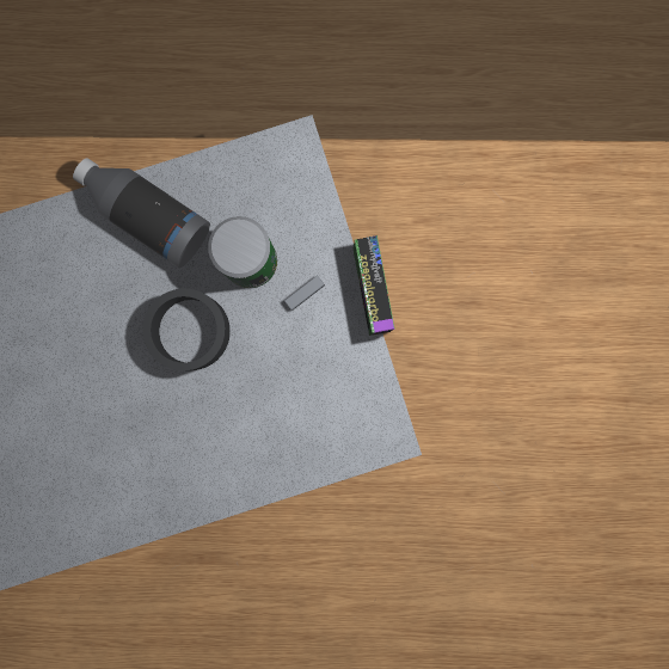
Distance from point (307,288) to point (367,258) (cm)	9.5 centimetres
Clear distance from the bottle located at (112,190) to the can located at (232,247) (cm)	2.7 centimetres
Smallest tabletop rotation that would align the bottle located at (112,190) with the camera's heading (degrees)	55°
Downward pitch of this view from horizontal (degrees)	88°
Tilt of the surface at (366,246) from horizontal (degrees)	0°
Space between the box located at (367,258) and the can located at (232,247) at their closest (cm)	9.2 centimetres
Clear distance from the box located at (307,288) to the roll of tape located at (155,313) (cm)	7.1 centimetres
